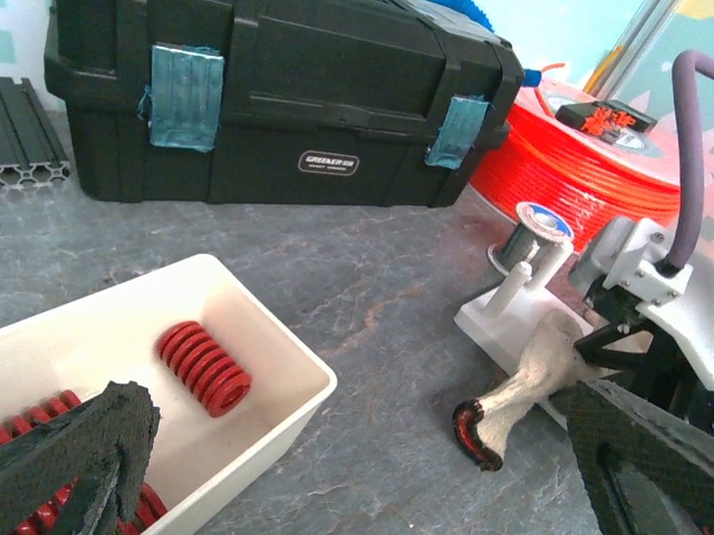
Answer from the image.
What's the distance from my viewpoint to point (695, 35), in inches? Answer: 25.6 in.
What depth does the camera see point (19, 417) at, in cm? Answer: 20.3 cm.
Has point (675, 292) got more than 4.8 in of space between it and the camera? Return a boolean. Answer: True
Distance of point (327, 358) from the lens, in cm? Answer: 31.1 cm.
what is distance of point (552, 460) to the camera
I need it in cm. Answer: 30.2 cm.
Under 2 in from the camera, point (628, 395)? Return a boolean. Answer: False
